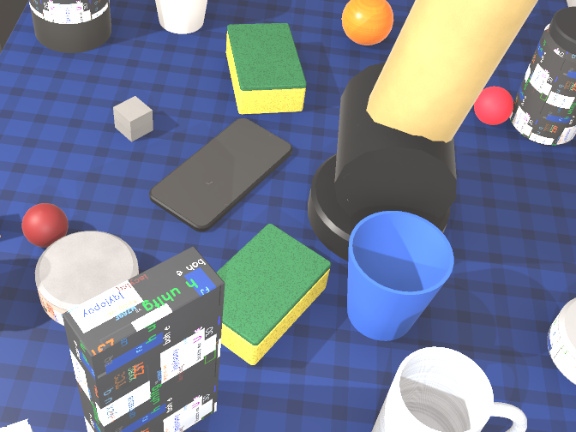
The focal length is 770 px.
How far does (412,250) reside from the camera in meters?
0.670

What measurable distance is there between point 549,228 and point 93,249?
446 millimetres

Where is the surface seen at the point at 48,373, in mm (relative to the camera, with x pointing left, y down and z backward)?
(193, 127, -620)

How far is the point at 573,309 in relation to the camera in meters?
0.671

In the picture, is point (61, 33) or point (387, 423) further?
point (61, 33)

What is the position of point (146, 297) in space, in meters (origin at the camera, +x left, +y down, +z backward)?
(0.086, 0.049, -0.467)

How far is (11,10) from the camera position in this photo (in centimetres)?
219.1

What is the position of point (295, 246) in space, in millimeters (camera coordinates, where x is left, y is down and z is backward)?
(-6, 27, -682)

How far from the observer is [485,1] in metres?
0.528

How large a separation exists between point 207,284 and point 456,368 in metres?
0.205

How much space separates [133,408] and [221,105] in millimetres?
419

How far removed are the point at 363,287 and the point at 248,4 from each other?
0.498 meters

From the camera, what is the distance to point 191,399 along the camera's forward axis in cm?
56.6

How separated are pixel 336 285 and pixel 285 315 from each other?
0.266 ft

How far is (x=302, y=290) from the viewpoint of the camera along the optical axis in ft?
2.139

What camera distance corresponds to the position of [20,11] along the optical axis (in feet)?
7.413

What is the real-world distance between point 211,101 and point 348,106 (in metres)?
0.219

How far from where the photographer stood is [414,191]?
652 mm

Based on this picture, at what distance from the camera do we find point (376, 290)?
1.980 feet
